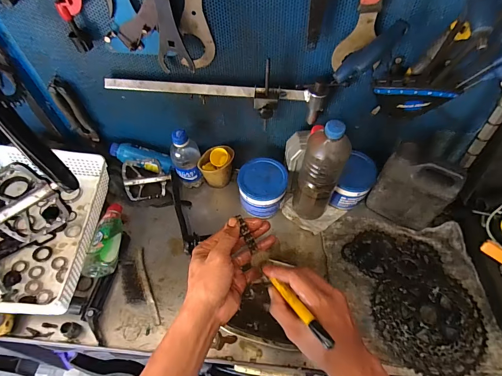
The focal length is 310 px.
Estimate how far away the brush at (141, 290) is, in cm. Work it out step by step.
Opposite edges: (135, 246), (154, 325)
Actual size across the view ≈ 16.2 cm
Size in pixels = √((154 - 135)² + (325 - 246)²) = 81 px
Depth = focal length × actual size / size in pixels = 310 × 16.2 / 81 = 62.0 cm
